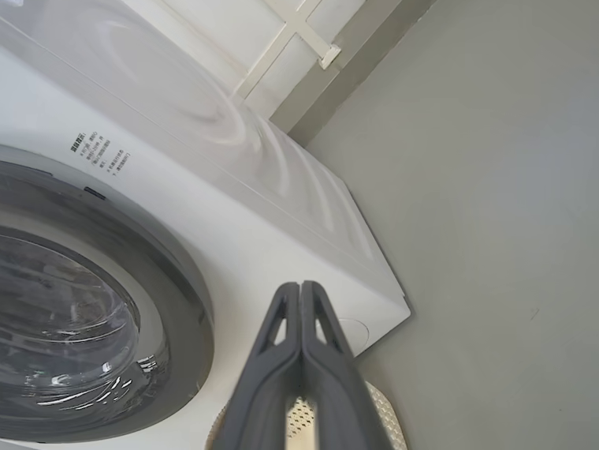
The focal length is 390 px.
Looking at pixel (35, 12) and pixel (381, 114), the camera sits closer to pixel (35, 12).
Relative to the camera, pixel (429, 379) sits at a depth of 481 mm.
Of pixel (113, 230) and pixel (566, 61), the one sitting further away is pixel (566, 61).
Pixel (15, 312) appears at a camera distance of 458 mm.
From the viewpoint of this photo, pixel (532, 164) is 520 mm away.
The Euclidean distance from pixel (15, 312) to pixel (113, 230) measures 239 mm.
